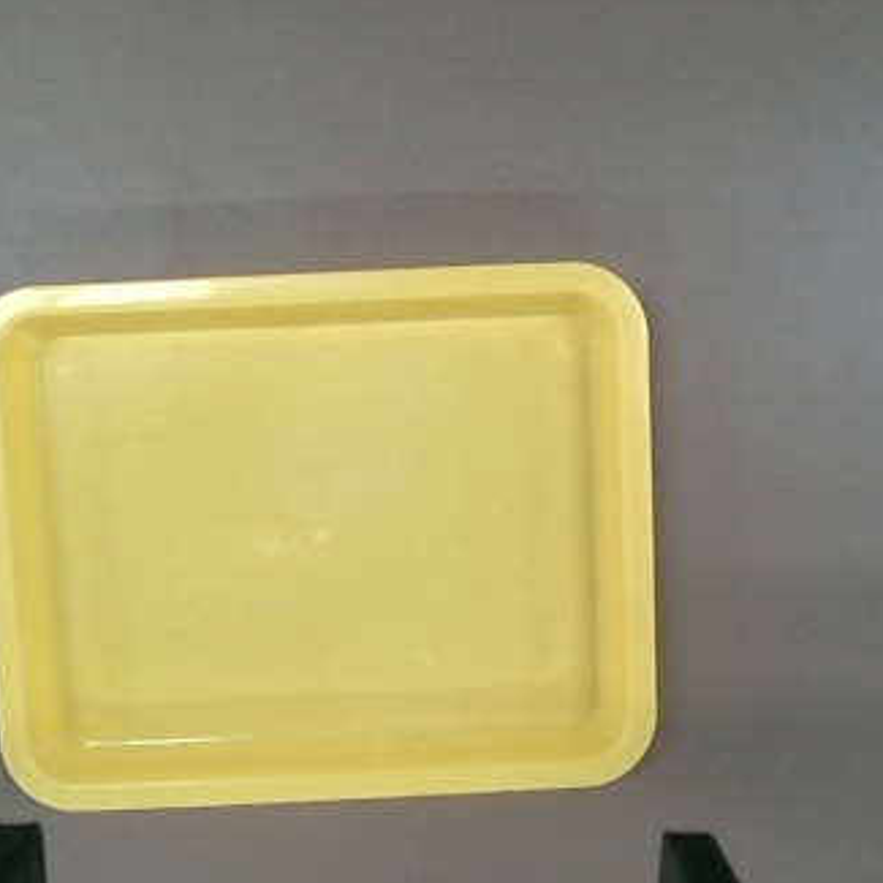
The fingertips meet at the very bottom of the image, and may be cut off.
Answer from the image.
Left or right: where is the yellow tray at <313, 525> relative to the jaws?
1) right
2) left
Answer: 2
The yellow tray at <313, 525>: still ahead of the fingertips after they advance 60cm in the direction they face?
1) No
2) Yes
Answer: 1
